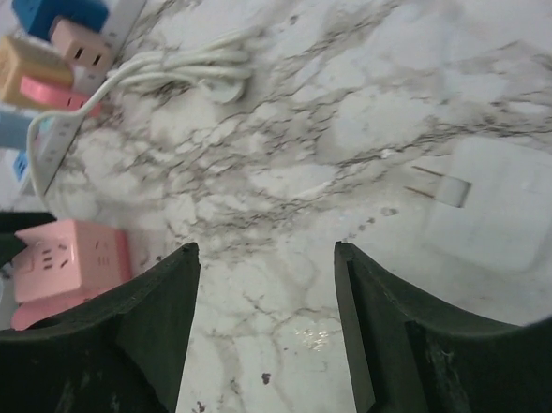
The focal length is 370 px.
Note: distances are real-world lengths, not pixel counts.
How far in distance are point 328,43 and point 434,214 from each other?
0.482ft

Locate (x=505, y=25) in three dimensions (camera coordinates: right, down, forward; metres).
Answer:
(0.129, -0.102, 0.201)

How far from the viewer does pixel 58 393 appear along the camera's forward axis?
0.190 feet

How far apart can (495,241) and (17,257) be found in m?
0.35

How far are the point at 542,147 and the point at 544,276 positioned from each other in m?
0.07

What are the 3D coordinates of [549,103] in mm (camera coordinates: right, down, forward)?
(144, -54, 187)

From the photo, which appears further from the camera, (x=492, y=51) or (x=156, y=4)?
(x=156, y=4)

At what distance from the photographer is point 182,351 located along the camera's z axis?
0.12 m

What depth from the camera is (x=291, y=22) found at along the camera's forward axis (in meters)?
0.28

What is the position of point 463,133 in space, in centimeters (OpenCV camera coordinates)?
(10.9, -4.3, 21.0)

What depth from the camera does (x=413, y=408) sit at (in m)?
0.07

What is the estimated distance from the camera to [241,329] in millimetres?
295

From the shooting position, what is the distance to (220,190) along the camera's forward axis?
1.036 feet

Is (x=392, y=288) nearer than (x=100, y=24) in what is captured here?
Yes

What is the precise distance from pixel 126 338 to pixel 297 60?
0.25 meters

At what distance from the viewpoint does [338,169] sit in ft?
0.83

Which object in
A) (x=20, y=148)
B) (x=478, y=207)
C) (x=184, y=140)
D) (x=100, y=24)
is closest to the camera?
(x=478, y=207)

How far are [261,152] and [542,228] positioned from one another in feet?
0.63

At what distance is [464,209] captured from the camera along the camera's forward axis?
0.19m

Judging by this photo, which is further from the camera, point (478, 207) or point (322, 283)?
point (322, 283)

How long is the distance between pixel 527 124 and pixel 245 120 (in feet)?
0.65

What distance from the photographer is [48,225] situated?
30.8 centimetres

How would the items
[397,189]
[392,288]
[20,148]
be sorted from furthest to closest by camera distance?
[20,148], [397,189], [392,288]
